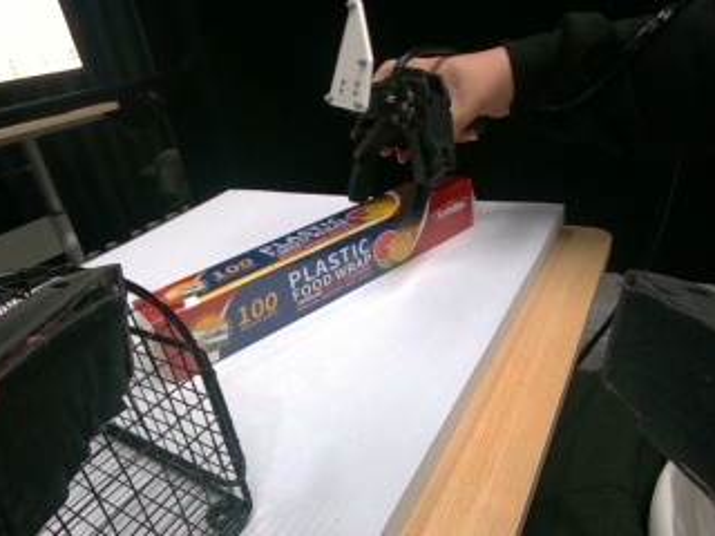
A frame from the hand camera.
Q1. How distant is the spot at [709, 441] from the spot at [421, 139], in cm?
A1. 37.1

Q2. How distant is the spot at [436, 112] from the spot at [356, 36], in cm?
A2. 9.0

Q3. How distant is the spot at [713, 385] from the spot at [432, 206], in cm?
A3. 40.7

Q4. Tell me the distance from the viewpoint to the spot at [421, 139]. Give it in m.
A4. 0.418

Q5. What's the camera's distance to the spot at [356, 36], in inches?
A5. 15.5

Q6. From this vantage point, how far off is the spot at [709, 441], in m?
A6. 0.072

